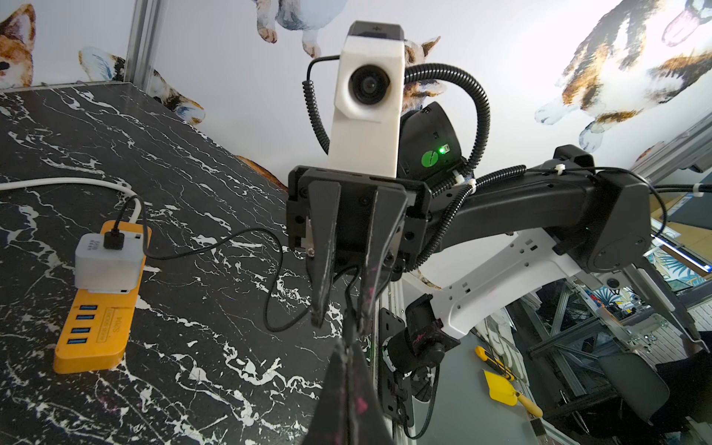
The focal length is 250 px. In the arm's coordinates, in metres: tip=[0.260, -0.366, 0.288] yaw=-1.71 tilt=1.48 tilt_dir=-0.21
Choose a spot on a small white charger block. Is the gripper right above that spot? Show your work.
Small white charger block: pixel (107, 271)
Spot straight below the gripper: below the image
Offset right in the image ≈ -0.150 m
Offset up in the image ≈ 0.132 m
Image right, in the arm's axes = (cos(yaw), sin(yaw)) = (cos(-1.71), sin(-1.71)) = (-0.139, -0.990)
Image up, in the arm's axes = (-sin(yaw), cos(yaw)) = (0.990, -0.139)
Move = offset right × image right + offset up × image up = -0.150 × (-0.139, -0.990) + 0.132 × (0.990, -0.139) = (0.152, 0.130) m
New position = tip + move = (0.260, -0.366) + (0.152, 0.130) = (0.412, -0.236) m
Length of the move = √(0.152² + 0.130²) = 0.200 m
Lined up (within 0.02 m)? 0.200 ≥ 0.02, so no
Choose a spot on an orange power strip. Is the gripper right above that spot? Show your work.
Orange power strip: pixel (92, 340)
Spot straight below the gripper: below the image
Offset right in the image ≈ -0.125 m
Offset up in the image ≈ 0.087 m
Image right, in the arm's axes = (cos(yaw), sin(yaw)) = (cos(-1.71), sin(-1.71)) = (-0.139, -0.990)
Image up, in the arm's axes = (-sin(yaw), cos(yaw)) = (0.990, -0.139)
Move = offset right × image right + offset up × image up = -0.125 × (-0.139, -0.990) + 0.087 × (0.990, -0.139) = (0.104, 0.112) m
New position = tip + move = (0.260, -0.366) + (0.104, 0.112) = (0.364, -0.254) m
Length of the move = √(0.104² + 0.112²) = 0.153 m
Lined up (within 0.02 m)? 0.153 ≥ 0.02, so no
